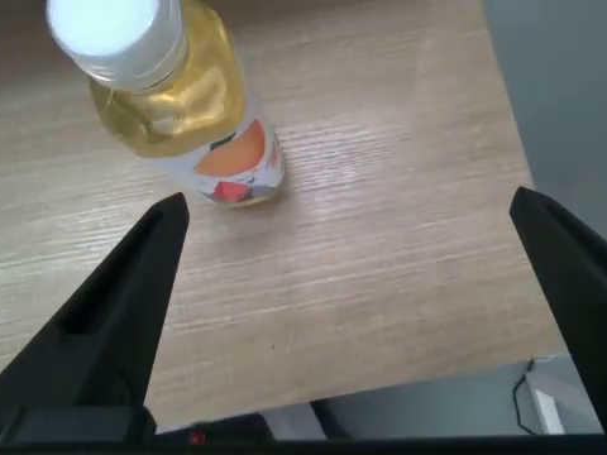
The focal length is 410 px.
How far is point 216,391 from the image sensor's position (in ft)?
0.887

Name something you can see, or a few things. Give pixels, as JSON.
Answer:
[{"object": "bottle", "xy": [170, 95]}]

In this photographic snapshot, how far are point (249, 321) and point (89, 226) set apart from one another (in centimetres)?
12.9

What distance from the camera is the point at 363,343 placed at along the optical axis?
0.900 feet

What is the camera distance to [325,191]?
290mm

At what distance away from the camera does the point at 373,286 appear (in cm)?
28.0

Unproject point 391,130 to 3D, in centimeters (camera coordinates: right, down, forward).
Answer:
(6.4, -7.0, 29.6)

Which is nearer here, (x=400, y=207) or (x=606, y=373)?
(x=606, y=373)

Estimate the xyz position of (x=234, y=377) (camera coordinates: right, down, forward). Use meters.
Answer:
(-0.045, 0.098, 0.271)

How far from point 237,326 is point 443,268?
0.143 meters

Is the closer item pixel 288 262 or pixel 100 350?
pixel 100 350

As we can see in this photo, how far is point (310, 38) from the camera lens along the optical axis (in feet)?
1.023

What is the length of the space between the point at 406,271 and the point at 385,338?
47 millimetres

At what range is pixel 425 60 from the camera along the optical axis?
0.305 meters

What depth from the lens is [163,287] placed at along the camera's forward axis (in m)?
0.107

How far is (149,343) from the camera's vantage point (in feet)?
0.319

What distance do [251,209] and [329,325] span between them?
9.6 centimetres
